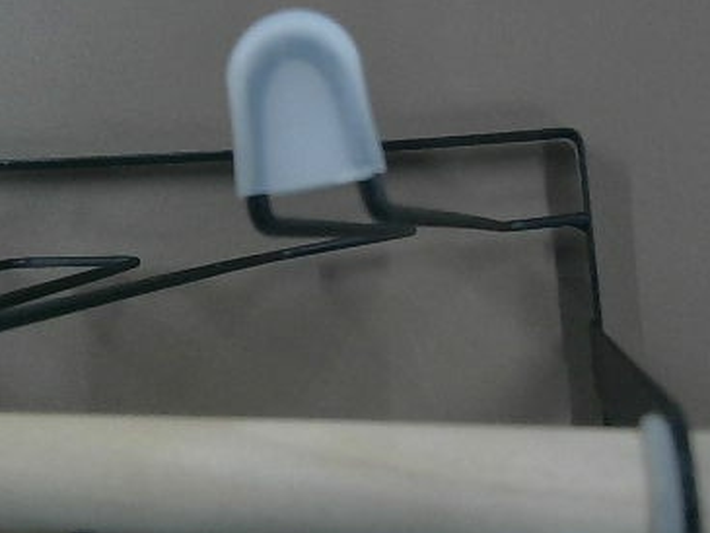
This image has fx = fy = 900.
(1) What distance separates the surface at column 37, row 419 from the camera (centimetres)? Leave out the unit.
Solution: 11.3
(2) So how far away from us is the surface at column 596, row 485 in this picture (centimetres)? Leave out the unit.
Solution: 9.8
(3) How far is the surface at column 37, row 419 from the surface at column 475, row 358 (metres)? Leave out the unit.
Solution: 0.178
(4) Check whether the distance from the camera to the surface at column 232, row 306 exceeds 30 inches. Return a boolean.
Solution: false
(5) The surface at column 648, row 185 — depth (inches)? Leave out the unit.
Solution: 10.5
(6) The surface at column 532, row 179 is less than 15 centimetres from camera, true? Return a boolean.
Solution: false
